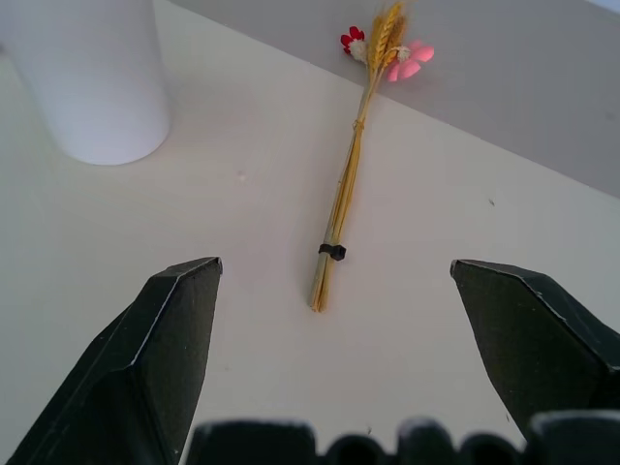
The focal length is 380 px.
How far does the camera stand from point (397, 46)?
34.2 cm

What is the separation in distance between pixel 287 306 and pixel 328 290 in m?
0.026

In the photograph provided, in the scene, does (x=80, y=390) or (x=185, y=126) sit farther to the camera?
(x=185, y=126)

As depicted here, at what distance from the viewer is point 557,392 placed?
6.5 centimetres

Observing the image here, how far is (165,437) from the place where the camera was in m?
0.065

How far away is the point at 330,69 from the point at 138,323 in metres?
0.340

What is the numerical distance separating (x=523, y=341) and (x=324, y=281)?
0.154m

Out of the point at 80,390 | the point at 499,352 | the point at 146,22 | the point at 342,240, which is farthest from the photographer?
the point at 342,240

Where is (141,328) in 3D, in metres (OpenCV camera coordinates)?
(-0.027, 0.016, 0.064)

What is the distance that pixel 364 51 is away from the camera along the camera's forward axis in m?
0.346

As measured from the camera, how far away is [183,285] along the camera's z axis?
0.250 ft

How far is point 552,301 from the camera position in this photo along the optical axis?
68mm

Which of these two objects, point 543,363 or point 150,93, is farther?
point 150,93

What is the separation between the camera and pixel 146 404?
6.0 cm

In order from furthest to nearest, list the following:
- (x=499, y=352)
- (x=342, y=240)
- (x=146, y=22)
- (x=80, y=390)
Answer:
(x=342, y=240), (x=146, y=22), (x=499, y=352), (x=80, y=390)

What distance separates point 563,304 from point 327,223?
18.4cm

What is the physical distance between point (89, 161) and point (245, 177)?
10.0 cm

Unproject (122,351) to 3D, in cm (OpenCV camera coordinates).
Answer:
(-2.9, 1.9, 6.0)

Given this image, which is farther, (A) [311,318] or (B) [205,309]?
(A) [311,318]

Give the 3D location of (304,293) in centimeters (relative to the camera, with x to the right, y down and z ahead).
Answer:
(0.0, 3.6, 22.4)

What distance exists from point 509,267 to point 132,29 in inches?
7.91

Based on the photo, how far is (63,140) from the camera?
238mm

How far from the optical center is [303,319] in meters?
0.214
